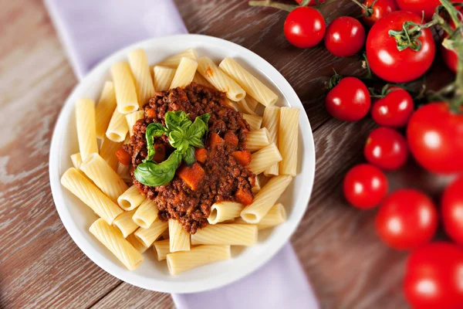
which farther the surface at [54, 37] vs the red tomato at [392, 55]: The surface at [54, 37]
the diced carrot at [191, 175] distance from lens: 53.2 cm
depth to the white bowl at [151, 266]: 55.8 cm
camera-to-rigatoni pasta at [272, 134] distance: 57.0 cm
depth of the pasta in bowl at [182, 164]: 53.3 cm
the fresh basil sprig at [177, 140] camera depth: 51.2 cm
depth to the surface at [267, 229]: 55.0 cm
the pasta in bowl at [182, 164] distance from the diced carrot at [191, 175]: 1.2 cm
